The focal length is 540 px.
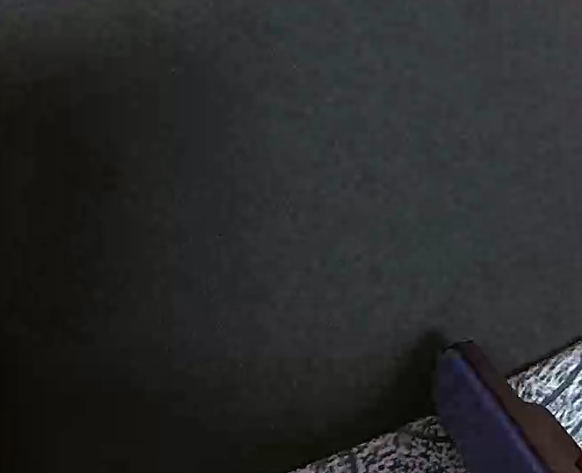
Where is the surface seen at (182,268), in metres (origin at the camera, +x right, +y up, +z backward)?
(-0.022, -0.007, -0.109)

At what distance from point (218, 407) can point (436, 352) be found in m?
0.049

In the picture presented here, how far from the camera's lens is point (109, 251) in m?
0.107

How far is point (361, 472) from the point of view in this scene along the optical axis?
0.361ft

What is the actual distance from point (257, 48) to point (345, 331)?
0.211 feet

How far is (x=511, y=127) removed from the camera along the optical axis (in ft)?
0.407

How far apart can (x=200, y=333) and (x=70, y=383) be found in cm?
2.9

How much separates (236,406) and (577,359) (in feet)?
0.284

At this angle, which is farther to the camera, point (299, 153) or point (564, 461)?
point (299, 153)

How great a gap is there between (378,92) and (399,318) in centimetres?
5.0

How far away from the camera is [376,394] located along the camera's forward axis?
0.368 ft

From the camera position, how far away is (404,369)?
11.4 cm

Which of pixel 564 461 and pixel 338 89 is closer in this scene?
pixel 564 461

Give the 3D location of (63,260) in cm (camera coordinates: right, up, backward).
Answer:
(-4.6, -0.6, -10.5)

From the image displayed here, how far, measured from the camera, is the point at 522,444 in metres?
0.082

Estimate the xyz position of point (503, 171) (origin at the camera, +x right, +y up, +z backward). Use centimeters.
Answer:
(5.1, 1.4, -12.3)

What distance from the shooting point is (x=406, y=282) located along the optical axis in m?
0.116

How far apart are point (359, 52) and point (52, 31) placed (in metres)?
0.073

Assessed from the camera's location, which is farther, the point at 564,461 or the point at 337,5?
the point at 337,5

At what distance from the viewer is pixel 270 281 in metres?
0.111

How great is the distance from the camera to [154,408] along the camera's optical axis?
10.3 cm
